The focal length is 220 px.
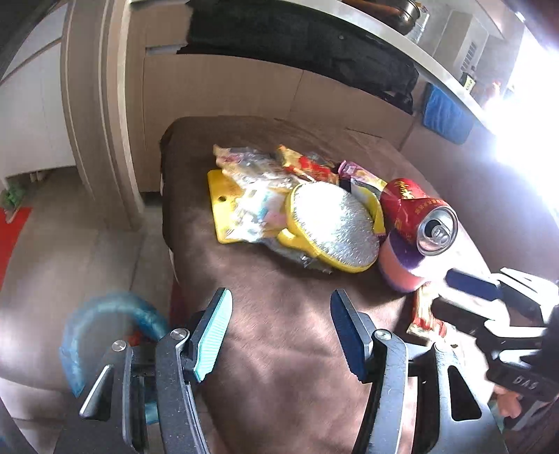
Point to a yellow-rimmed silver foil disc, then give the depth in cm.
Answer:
(333, 226), 19.2 cm

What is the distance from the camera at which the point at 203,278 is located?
0.502 feet

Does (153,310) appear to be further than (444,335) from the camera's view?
Yes

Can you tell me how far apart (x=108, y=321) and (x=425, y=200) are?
0.519 m

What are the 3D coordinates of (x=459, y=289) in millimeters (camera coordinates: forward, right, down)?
(129, 150, 44)

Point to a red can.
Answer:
[417, 217]

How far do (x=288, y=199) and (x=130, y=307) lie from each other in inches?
13.10

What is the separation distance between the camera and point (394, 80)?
0.454 metres

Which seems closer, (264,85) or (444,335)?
(444,335)

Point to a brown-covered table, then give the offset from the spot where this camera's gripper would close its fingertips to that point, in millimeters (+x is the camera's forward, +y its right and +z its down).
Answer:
(279, 314), offset (23, -1, 23)

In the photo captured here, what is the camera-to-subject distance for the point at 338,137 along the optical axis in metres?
0.391

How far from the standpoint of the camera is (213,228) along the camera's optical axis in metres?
0.183

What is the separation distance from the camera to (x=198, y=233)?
17.6cm

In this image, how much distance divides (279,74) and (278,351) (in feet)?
1.992

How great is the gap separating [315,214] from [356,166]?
0.561 feet

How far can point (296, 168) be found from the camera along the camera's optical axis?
0.245m

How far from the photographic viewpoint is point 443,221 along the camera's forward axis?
162 mm

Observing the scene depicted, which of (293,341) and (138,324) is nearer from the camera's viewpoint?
(293,341)

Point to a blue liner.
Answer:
(104,324)

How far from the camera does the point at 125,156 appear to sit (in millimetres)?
503

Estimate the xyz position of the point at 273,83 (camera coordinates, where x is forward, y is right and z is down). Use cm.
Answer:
(47.8, -2.0, -41.7)
